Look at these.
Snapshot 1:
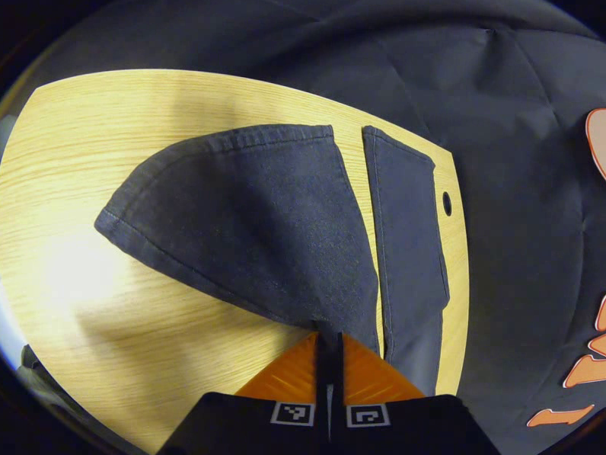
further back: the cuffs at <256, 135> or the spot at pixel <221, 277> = the cuffs at <256, 135>
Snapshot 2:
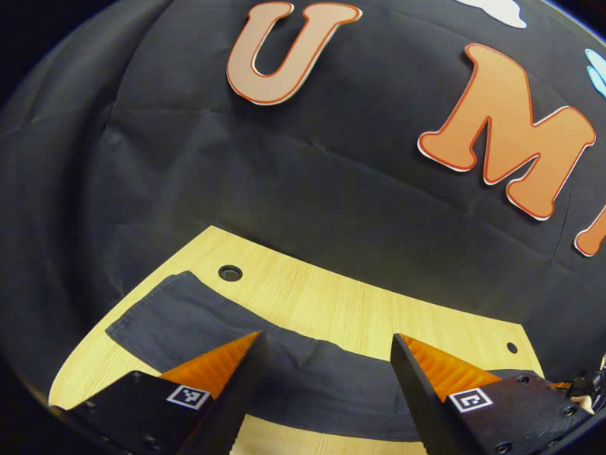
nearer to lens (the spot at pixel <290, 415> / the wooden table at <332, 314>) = the spot at pixel <290, 415>
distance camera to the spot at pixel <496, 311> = 22.1 inches
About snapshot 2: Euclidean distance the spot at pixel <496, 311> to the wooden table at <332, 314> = 22.4 inches
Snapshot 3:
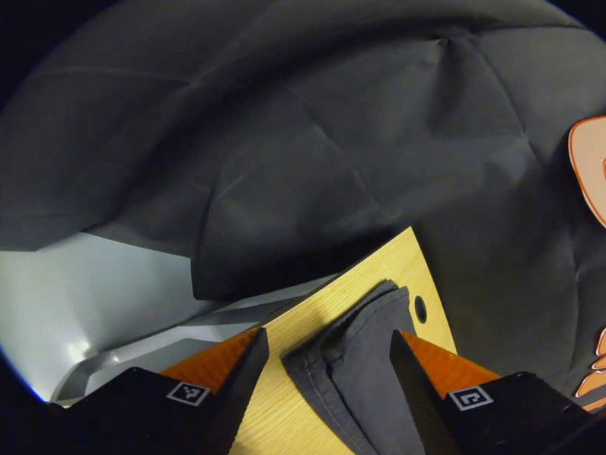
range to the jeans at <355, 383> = 7.0 inches
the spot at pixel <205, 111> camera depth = 15.3 inches
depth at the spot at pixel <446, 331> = 18.1 inches
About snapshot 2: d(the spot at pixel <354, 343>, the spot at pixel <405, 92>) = 22.1 inches
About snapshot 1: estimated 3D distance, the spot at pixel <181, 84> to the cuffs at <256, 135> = 3.3 inches
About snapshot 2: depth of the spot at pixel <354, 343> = 17.6 inches
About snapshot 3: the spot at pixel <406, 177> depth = 18.9 inches
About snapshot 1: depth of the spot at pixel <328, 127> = 9.3 inches
